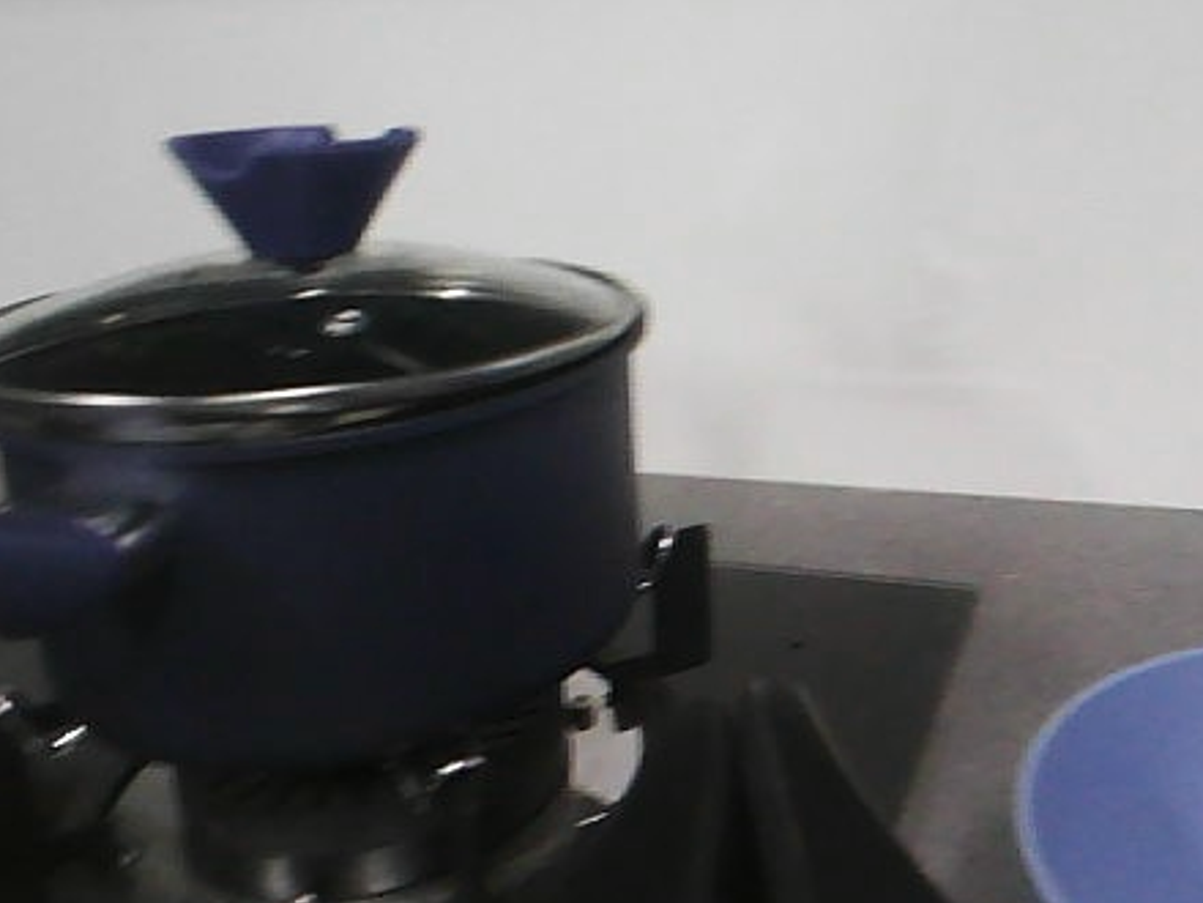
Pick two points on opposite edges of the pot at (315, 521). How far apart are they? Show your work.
Real size ~ 14.9 cm
Edges: (246, 764), (253, 132)
Size in the image = sqrt((253 - 246)**2 + (764 - 132)**2) = 632 px
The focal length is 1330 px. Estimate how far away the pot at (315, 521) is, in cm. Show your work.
Distance from the camera = focal length * real size / size in the image = 1330 * 14.9 / 632 = 31.4 cm
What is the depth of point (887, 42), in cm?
56.5
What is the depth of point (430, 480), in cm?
29.6
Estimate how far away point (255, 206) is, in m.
0.324
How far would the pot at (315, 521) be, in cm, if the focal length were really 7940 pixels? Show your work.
Distance from the camera = focal length * real size / size in the image = 7940 * 14.9 / 632 = 187.2 cm
